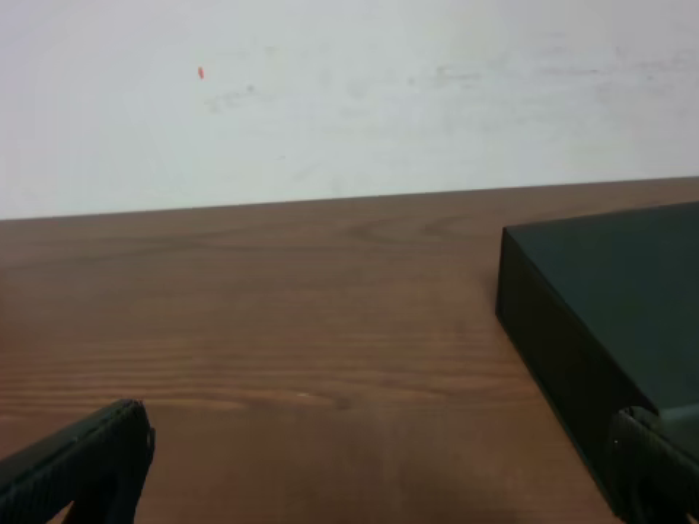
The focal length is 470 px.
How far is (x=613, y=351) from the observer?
223mm

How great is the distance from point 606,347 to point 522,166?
409 mm

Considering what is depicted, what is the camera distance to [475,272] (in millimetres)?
443

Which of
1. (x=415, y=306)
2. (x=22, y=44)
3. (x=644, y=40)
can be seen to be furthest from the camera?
(x=22, y=44)

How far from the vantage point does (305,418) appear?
31.6cm

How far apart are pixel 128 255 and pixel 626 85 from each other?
0.605 m

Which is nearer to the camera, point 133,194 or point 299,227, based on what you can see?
point 299,227

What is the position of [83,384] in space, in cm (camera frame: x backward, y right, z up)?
(-36.7, -19.9, -9.2)

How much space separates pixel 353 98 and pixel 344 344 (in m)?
0.316

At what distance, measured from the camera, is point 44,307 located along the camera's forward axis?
0.466 metres

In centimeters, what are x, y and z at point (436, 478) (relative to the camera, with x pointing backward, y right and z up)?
(-26.7, 5.0, -12.4)

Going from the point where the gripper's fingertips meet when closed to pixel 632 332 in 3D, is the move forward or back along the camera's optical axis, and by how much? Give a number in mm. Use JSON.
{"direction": "forward", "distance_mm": 137}

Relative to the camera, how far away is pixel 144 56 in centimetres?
55.1

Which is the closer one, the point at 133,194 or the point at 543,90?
the point at 543,90

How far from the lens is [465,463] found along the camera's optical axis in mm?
273

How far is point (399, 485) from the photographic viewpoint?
0.266 m

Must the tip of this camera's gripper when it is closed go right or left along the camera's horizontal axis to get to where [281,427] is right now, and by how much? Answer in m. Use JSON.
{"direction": "left", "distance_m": 0.050}

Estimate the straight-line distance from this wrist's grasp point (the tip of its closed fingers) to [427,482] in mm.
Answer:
198

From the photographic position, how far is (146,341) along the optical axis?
40.7 centimetres

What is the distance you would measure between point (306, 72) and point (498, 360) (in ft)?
1.278

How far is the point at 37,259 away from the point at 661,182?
29.92 inches

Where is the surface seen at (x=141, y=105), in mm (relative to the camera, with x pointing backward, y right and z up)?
(-580, -247, 187)

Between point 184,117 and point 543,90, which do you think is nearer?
point 543,90

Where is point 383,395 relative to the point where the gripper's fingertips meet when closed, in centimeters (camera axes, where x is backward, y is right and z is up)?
(-23.1, 1.8, -5.8)

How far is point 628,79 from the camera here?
0.526 m

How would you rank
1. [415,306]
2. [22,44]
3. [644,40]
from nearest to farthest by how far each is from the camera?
[415,306] → [644,40] → [22,44]

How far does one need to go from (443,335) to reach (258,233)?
0.911ft
